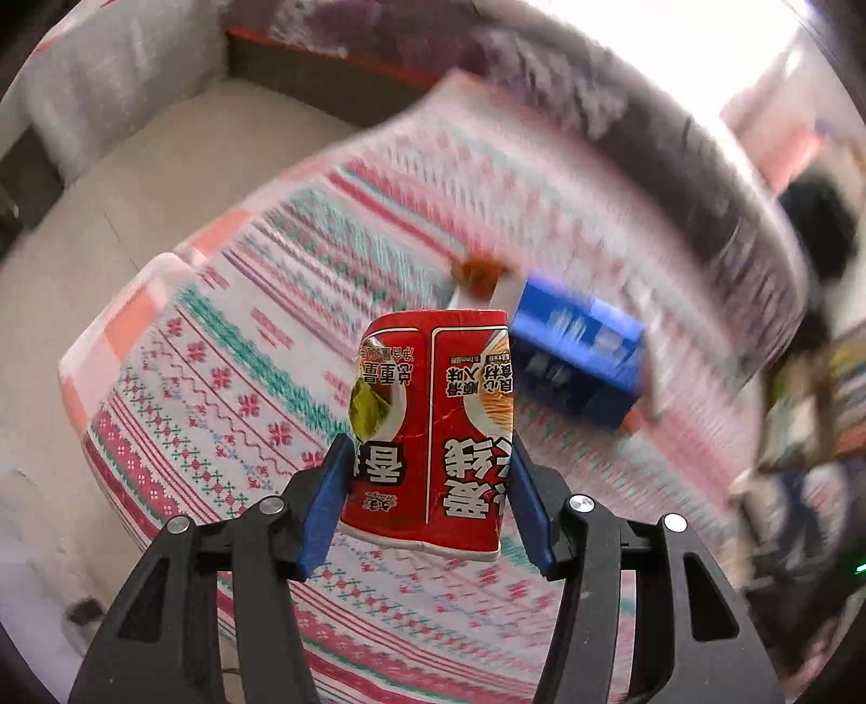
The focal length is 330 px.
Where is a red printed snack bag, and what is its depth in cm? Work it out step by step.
Location: (431, 409)
Opposite edges: (352, 424), (511, 437)
Apparent size = sqrt((511 - 352)^2 + (437 - 424)^2) = 160 px
Real size ≈ 5.0 cm
Depth = focal length * real size / apparent size = 330 * 5.0 / 160 = 10.3 cm
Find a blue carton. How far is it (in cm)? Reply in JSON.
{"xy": [575, 348], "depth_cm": 20.2}
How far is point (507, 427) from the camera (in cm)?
9.8
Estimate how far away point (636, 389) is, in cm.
19.5
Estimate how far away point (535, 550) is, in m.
0.073
